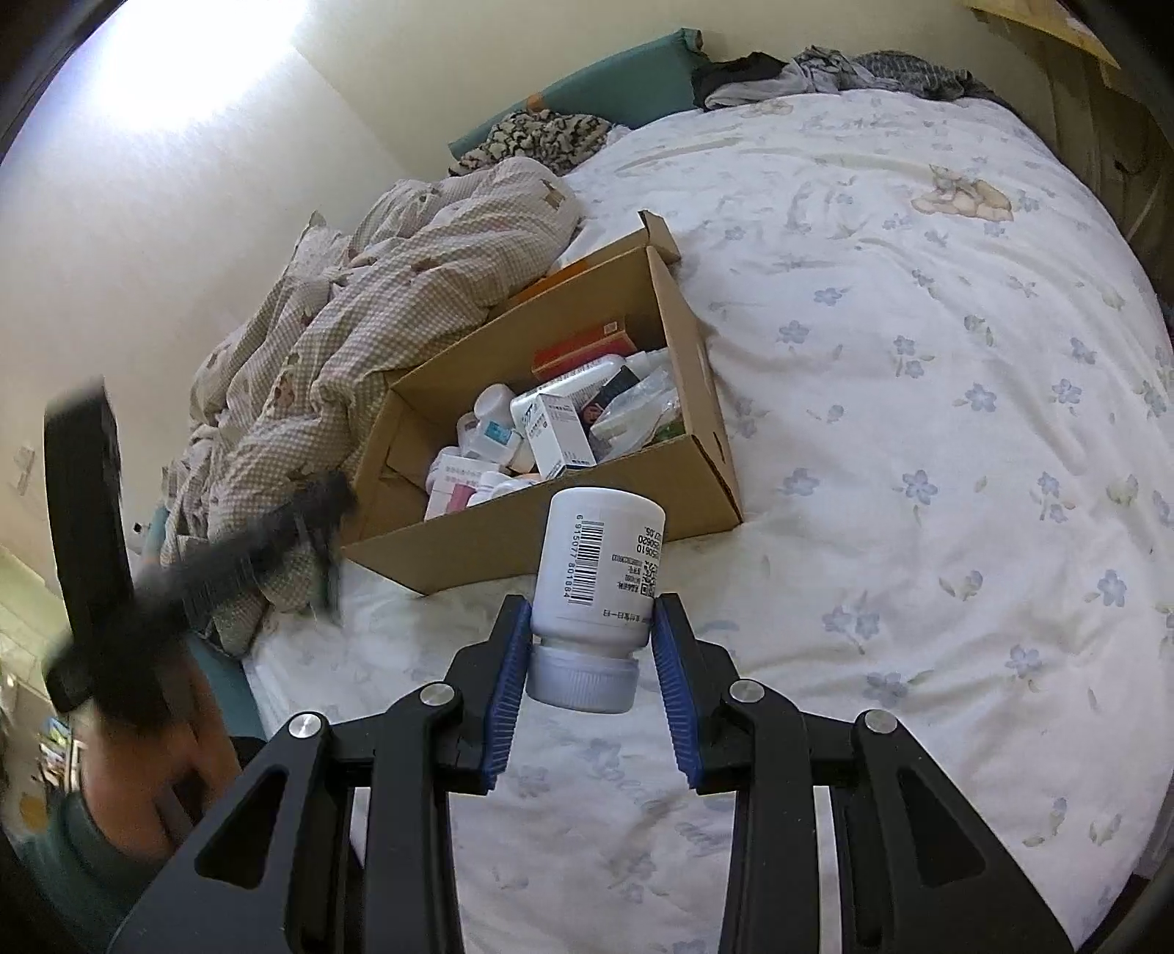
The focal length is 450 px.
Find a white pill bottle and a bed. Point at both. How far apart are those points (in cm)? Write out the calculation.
White pill bottle: pixel (596, 580), depth ≈ 10.6 cm
Bed: pixel (918, 412), depth ≈ 22.3 cm
Gap across the image ≈ 21.3 cm
Depth gap = 22.3 - 10.6 = 11.7 cm
Straight-line distance = sqrt(gap across the image^2 + depth gap^2) = sqrt(21.3^2 + 11.7^2) = 24.3 cm
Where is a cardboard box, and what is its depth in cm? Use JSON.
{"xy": [683, 353], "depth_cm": 23.8}
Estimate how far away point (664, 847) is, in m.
0.17
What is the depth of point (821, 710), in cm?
18.1
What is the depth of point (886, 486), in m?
0.22
